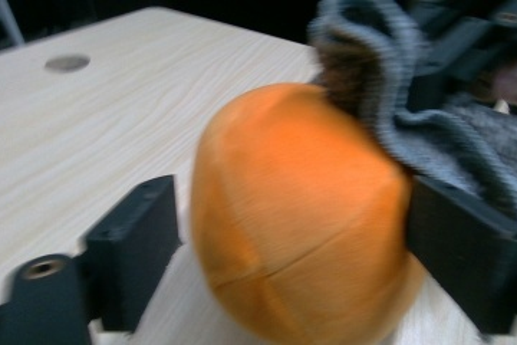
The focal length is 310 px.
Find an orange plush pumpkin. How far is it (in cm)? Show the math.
Pixel: (300, 187)
Edge pixels: (191, 214), (405, 214)
Apparent size = 405 − 191 = 214 px
Actual size ≈ 6.5 cm
Depth = focal length × actual size / apparent size = 310 × 6.5 / 214 = 9.4 cm
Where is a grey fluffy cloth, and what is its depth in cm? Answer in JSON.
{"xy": [473, 147], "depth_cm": 10.9}
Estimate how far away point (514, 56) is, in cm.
12.6
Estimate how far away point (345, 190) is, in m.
0.102
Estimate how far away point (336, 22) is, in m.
0.095
